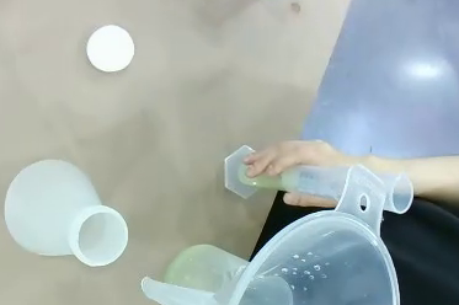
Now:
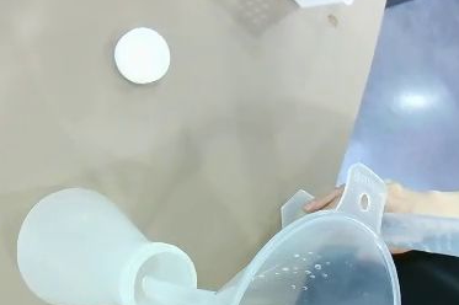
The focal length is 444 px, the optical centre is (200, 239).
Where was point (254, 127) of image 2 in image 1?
[211, 106]
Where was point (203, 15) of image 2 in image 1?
[167, 10]
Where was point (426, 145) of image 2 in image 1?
[424, 118]
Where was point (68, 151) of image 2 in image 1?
[47, 129]
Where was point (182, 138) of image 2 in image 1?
[145, 116]
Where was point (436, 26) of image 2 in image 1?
[441, 1]
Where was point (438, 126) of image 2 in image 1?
[438, 99]
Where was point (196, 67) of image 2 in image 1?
[158, 55]
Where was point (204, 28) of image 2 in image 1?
[168, 22]
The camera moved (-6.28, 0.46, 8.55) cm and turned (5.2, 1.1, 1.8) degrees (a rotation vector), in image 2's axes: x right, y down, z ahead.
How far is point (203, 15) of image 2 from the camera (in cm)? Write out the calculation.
Same point in image 1: (167, 10)
Lens distortion: too large to triangulate
Depth by eye: about 43.7 cm
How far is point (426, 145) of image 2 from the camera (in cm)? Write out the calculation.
Same point in image 1: (424, 118)
Lens distortion: too large to triangulate
Depth by eye: about 238.2 cm
